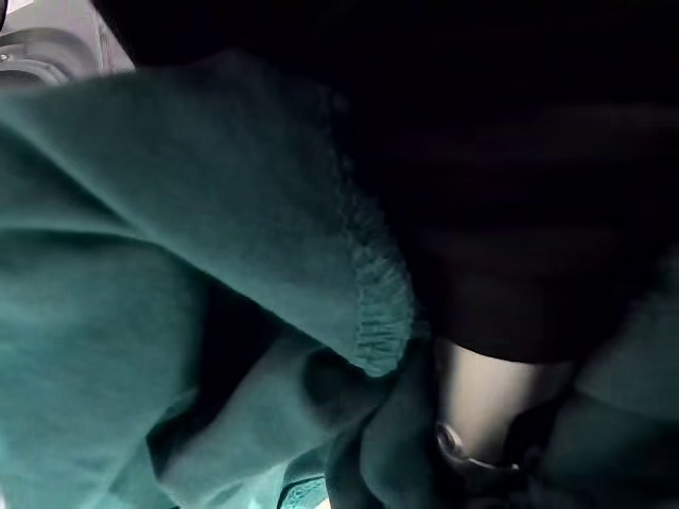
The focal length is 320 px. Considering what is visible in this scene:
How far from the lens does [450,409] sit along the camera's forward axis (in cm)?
7.3

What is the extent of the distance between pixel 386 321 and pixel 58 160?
0.237 ft

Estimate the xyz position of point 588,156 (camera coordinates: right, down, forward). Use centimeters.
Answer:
(3.7, -1.7, 4.9)

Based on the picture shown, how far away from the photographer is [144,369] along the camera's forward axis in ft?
0.243

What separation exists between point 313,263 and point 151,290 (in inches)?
1.39

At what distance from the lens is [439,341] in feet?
0.219

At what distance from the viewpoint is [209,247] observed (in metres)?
0.068

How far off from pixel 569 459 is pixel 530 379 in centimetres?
1.7

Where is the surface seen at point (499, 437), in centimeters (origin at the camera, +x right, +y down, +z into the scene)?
(3.5, 3.8, 7.2)

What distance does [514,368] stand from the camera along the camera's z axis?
0.062m

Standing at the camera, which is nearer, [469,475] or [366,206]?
[366,206]

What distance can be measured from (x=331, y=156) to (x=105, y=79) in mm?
41

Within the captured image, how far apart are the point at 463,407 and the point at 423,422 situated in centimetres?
1.3

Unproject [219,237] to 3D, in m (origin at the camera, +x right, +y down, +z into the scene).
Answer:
(-0.026, -0.006, 0.067)

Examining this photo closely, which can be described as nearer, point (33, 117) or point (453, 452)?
point (33, 117)

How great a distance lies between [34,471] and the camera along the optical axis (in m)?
0.077

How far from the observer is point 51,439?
80mm

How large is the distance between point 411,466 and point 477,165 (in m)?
0.075

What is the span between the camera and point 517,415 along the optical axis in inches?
2.61

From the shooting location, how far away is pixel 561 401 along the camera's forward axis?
6.3 centimetres

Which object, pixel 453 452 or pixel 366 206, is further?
pixel 453 452
